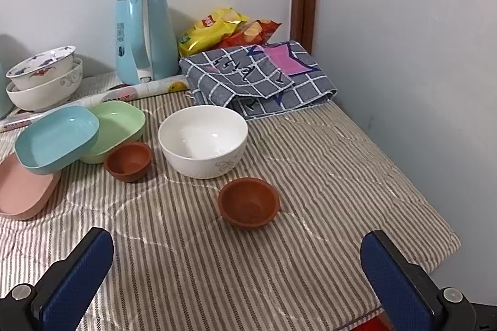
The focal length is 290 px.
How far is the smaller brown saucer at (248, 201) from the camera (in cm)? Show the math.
Real size ≈ 7.2 cm
Edge pixels: (218, 203), (279, 203)
Apparent size = 279 - 218 = 61 px
Distance = focal length * real size / apparent size = 290 * 7.2 / 61 = 34.2 cm
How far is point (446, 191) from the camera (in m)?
0.44
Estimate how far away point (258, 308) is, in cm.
26.1
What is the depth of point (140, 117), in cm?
47.5
